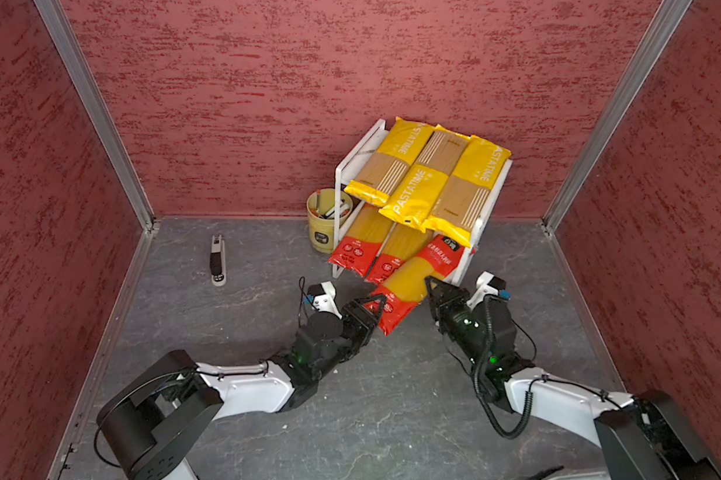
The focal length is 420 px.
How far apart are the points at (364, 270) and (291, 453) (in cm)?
39.3
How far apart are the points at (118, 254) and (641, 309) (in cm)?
125.7
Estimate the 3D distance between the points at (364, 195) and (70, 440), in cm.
79.3
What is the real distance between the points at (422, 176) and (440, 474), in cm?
57.1
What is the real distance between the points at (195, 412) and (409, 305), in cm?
47.6
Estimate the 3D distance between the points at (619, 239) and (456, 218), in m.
0.517
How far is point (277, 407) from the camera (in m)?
0.636
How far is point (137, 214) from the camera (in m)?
1.220
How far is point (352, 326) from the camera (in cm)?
75.8
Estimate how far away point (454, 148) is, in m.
0.875
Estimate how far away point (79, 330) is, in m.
0.947
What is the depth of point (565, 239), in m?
1.226
